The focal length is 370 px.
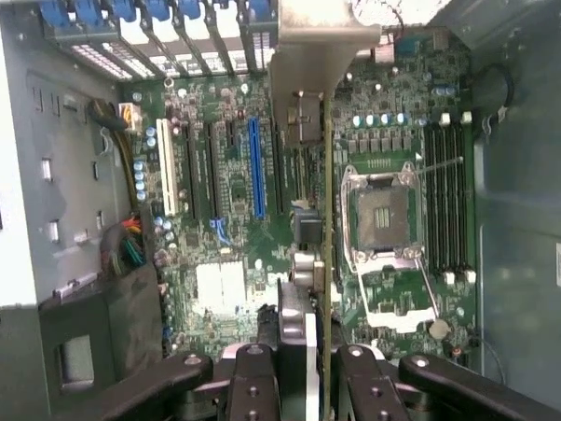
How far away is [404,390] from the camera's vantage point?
96mm

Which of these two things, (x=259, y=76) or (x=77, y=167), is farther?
(x=259, y=76)

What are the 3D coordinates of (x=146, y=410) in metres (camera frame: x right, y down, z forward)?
(-0.030, 0.045, 0.083)

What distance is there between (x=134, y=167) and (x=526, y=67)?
329 mm

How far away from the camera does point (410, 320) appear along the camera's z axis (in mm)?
310

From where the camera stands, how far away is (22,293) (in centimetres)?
20.4

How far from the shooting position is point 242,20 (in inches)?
9.04

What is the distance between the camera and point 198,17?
226 mm

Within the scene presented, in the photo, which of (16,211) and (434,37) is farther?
(434,37)

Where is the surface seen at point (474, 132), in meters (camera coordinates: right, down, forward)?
(0.182, -0.073, 0.341)

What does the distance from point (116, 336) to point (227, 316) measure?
0.126 metres

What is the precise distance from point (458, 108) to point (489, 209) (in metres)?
0.098

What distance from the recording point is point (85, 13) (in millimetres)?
217

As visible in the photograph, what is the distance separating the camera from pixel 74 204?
0.253 meters

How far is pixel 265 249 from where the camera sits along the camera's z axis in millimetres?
351

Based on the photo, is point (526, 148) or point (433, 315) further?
point (433, 315)

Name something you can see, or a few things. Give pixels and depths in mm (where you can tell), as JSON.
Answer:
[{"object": "motherboard", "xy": [225, 215], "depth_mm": 347}, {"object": "CPU socket", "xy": [384, 215], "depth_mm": 349}, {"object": "gpu", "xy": [325, 252]}, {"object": "metal bracket", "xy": [309, 65]}]

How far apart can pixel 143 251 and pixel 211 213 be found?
0.225ft
